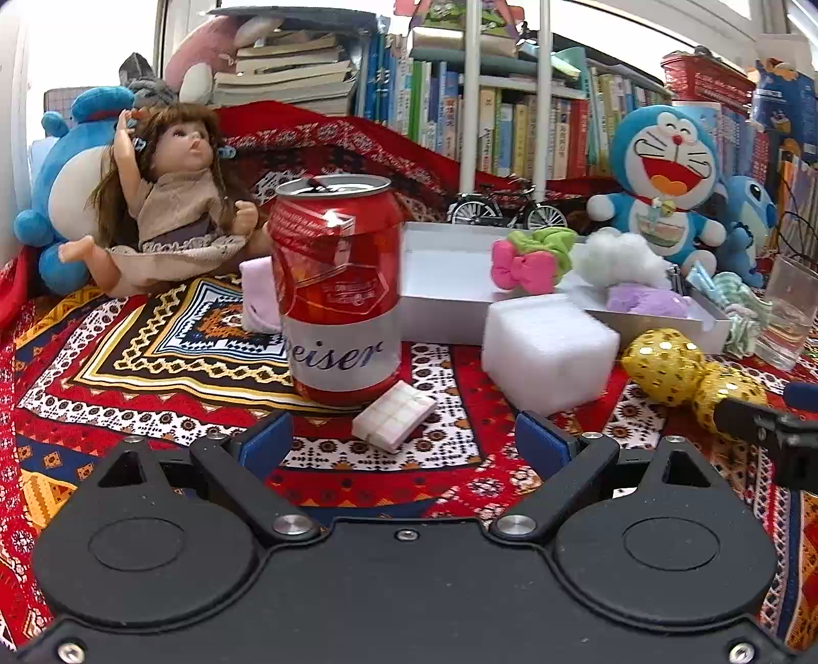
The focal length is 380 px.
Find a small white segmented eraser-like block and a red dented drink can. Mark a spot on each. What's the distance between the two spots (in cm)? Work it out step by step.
Small white segmented eraser-like block: pixel (393, 417), depth ≈ 18.8 cm
Red dented drink can: pixel (335, 285), depth ≈ 16.5 cm
Difference in the image plane ≈ 6.8 cm
Depth difference = 18.8 - 16.5 = 2.3 cm
Total distance = √(difference in the image plane² + depth difference²) = √(6.8² + 2.3²) = 7.2 cm
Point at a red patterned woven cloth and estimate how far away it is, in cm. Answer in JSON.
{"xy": [153, 357], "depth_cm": 23.5}
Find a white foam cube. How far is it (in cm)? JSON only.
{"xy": [550, 350], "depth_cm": 18.2}
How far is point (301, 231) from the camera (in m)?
0.16
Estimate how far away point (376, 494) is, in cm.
15.6
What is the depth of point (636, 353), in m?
0.20
